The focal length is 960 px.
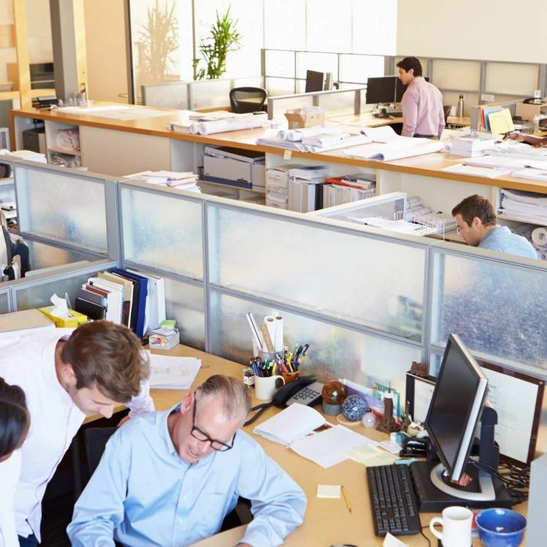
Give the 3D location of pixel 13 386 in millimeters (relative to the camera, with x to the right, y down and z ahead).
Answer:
(-559, 243, 2079)

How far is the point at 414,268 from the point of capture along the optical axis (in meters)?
2.98

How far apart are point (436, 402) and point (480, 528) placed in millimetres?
409

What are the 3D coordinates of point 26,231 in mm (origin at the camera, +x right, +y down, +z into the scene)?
(-1153, -195, 4517)

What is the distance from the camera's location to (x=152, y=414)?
8.30ft

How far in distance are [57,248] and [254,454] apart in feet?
6.86

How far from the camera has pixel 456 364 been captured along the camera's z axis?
260cm

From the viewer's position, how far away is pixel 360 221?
385cm

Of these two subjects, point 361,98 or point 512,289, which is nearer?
point 512,289

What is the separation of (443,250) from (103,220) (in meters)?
1.71

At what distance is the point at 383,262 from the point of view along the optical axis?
3068 millimetres

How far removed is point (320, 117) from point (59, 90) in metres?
2.53

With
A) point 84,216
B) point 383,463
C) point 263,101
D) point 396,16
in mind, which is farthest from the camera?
point 396,16

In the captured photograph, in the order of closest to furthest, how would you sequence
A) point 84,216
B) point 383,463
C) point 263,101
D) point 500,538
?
1. point 500,538
2. point 383,463
3. point 84,216
4. point 263,101

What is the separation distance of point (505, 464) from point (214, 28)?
1121 centimetres

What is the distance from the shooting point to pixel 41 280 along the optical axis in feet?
12.3

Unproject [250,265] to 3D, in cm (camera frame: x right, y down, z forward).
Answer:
(-8, -3, 353)

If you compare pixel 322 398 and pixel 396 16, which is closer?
pixel 322 398

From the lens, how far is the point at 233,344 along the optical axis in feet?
12.1

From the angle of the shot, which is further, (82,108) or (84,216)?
(82,108)

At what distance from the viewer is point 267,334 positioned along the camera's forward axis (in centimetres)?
338

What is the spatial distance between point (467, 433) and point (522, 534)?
29 cm

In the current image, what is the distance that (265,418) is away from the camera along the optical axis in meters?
3.18
